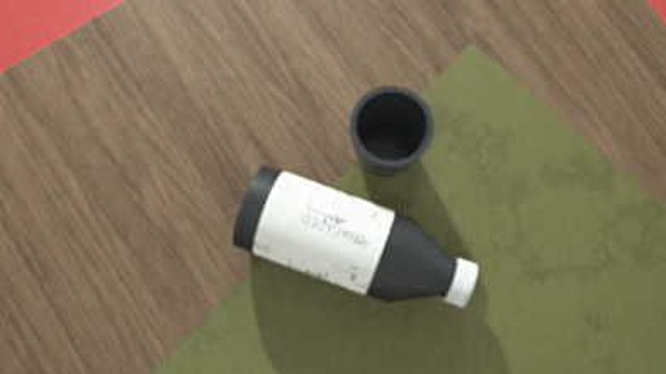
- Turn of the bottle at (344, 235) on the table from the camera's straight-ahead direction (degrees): 69
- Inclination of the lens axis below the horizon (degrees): 78
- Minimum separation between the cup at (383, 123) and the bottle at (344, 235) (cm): 2.2
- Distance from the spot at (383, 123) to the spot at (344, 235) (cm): 10.6
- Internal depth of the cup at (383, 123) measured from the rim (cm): 6.0
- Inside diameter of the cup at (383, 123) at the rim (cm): 4.7
